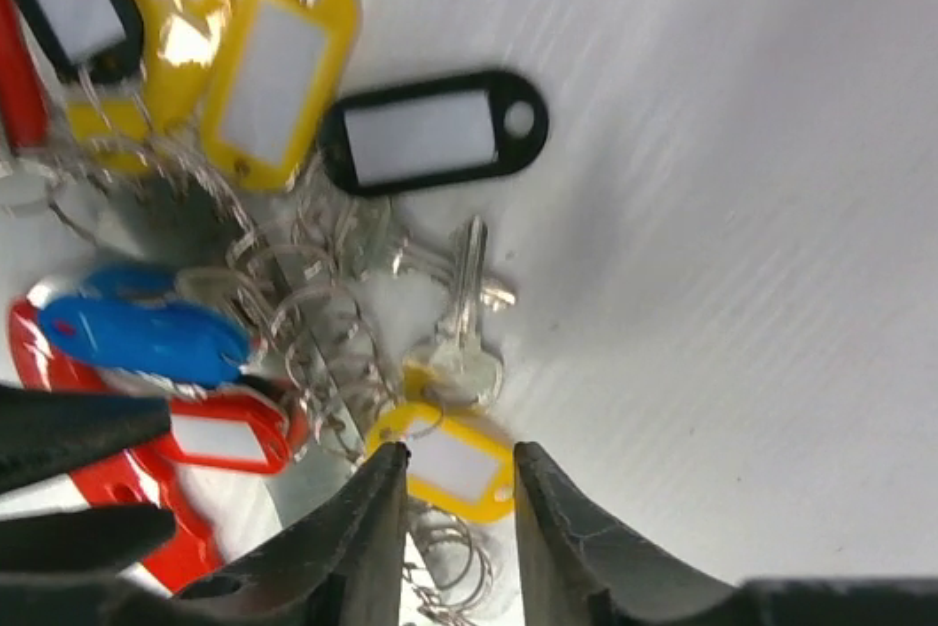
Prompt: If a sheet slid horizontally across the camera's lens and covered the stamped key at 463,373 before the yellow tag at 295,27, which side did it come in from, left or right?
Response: right

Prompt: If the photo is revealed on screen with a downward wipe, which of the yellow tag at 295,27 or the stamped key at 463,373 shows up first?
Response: the yellow tag

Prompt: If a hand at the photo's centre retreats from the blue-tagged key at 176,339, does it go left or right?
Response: right

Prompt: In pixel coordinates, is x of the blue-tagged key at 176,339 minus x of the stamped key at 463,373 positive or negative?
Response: negative

